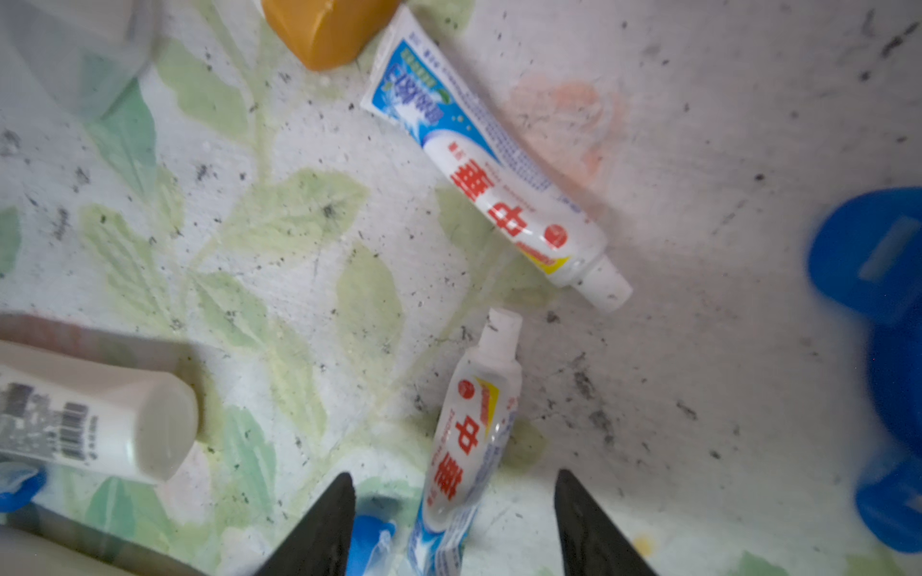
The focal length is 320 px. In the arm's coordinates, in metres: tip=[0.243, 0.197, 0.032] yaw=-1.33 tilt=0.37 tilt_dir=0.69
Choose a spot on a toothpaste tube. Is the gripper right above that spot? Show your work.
Toothpaste tube: at (474, 424)
Spot straight below the gripper: (458, 466)
Offset right in the picture ≈ 0.004 m
Offset up in the picture ≈ 0.012 m
Picture right, in the arm's axes = (cos(yaw), sin(yaw)) = (cos(-1.33), sin(-1.33)) = (0.238, -0.971)
Picture up, in the arm's axes = (-sin(yaw), cos(yaw)) = (0.971, 0.238)
Move = offset right × picture right + offset up × picture up = 0.004 × (0.238, -0.971) + 0.012 × (0.971, 0.238) = (0.013, -0.001) m
Goal = tip + move = (0.243, 0.197) + (0.013, -0.001) = (0.256, 0.196) m
Distance to move = √(0.013² + (-0.001)²) = 0.013 m
Lined up (within 0.02 m)? 0.013 < 0.02, so yes
